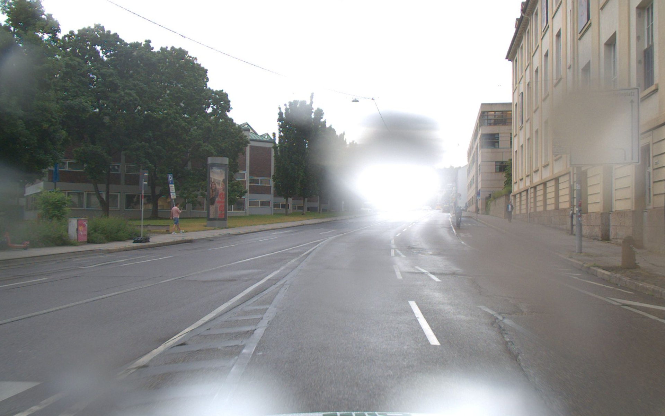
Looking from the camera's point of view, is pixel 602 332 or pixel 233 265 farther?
pixel 233 265

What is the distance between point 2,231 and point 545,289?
1903cm

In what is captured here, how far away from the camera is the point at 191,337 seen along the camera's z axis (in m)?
6.59

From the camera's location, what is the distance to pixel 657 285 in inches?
407

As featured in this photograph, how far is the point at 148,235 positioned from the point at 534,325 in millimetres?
23783

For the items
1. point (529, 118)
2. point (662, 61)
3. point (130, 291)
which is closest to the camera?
point (130, 291)

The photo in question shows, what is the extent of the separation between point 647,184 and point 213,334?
58.1ft

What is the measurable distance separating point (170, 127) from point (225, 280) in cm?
4034

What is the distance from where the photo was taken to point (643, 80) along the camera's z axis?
19.6 m

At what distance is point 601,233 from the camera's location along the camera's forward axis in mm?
23692

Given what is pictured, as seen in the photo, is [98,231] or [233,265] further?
[98,231]

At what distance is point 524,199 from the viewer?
51981 millimetres

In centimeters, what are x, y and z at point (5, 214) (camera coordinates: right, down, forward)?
(-1318, 36, 2214)

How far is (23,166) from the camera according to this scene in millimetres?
31191

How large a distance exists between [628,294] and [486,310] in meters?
3.28

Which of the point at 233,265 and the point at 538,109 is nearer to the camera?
the point at 233,265

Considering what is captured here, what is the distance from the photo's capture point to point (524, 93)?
170 ft

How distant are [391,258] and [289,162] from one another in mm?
53786

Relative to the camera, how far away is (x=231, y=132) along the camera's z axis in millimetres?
54746

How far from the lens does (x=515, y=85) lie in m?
59.8

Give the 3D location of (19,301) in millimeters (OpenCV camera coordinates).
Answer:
(-5730, 1651, 10061)

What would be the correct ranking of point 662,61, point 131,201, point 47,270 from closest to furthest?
point 47,270, point 662,61, point 131,201

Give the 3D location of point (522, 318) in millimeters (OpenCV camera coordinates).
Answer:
(2598, 1527, 7880)
